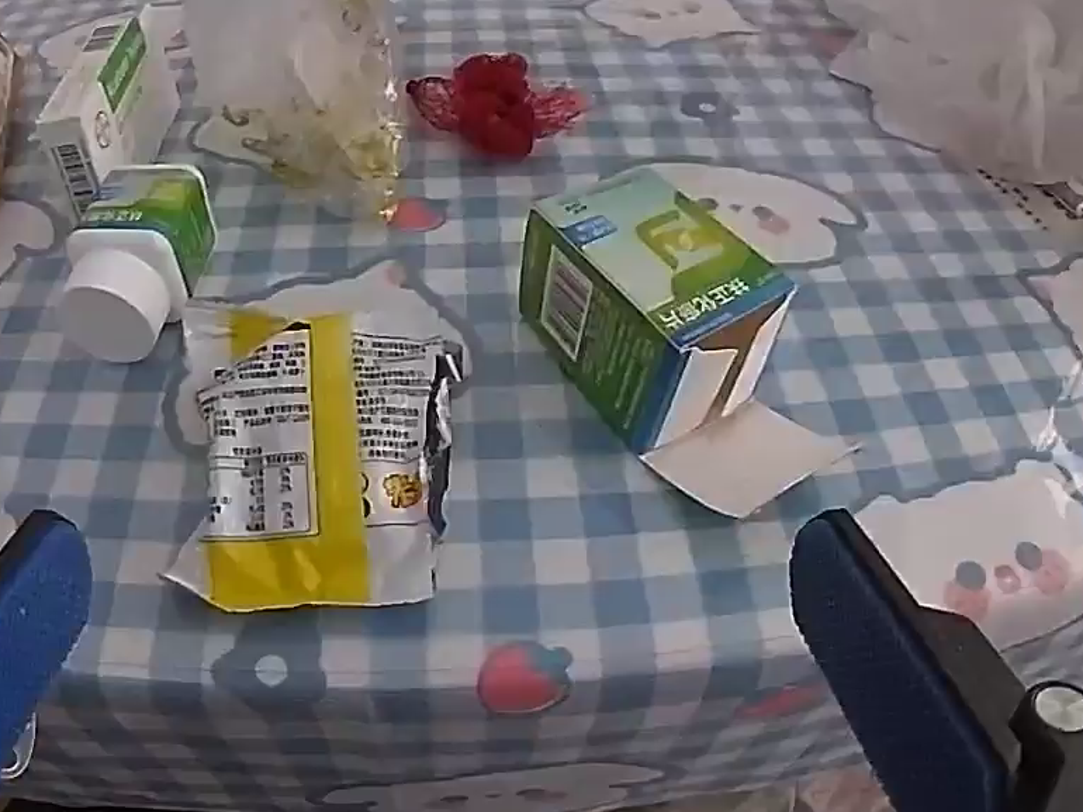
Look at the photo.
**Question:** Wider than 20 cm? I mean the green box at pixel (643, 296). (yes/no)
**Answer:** No

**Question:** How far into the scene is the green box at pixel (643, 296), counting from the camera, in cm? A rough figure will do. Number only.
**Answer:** 24

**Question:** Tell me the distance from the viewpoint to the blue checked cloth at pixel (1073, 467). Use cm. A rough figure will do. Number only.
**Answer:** 24

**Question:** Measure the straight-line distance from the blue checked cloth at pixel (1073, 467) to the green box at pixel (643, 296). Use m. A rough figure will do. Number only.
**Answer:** 0.17

